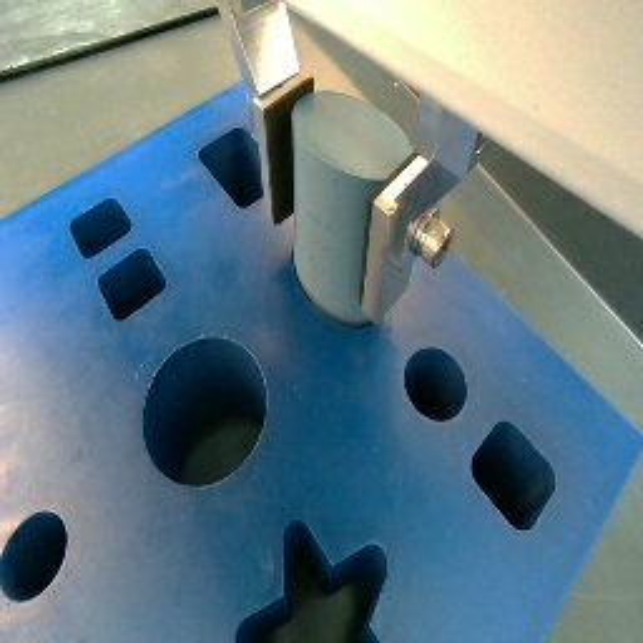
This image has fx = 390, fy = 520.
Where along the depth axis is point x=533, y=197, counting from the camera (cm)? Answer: 24.6cm.
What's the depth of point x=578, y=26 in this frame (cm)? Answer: 6.0cm.
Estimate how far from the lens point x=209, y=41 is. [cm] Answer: 34.4cm.
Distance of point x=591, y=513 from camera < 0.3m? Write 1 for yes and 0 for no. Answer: 1
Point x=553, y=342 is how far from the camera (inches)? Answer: 8.3in.
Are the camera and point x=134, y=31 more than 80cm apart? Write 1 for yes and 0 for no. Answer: 0
